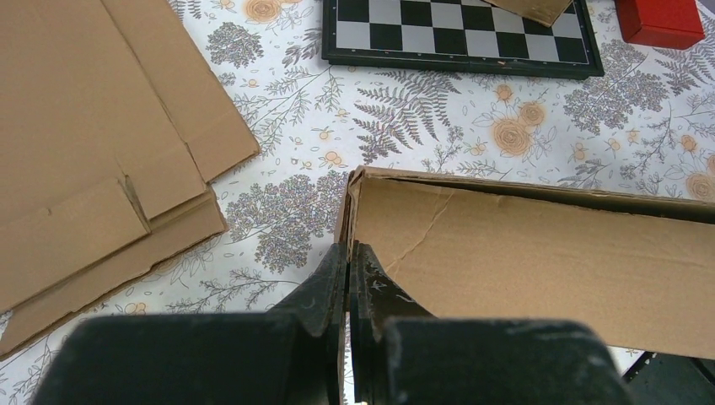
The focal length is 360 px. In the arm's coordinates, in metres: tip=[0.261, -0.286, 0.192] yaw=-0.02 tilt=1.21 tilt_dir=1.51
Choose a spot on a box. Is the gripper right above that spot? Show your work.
Box: pixel (125, 130)
Spot straight below the gripper: (334, 296)
Error right in the image ≈ -0.202 m
Error up in the image ≈ 0.149 m
Image right, in the arm's axes = (cos(yaw), sin(yaw)) = (cos(-0.02), sin(-0.02)) = (1.000, -0.020)
Image up, in the arm's axes = (-sin(yaw), cos(yaw)) = (0.020, 1.000)
Move = error right × image right + error up × image up = -0.202 × (1.000, -0.020) + 0.149 × (0.020, 1.000) = (-0.199, 0.153) m
New position = tip + move = (0.261, -0.286) + (-0.199, 0.153) = (0.062, -0.133) m
Length of the move = √((-0.199)² + 0.153²) = 0.251 m
Lined up (within 0.02 m)? 0.251 ≥ 0.02, so no
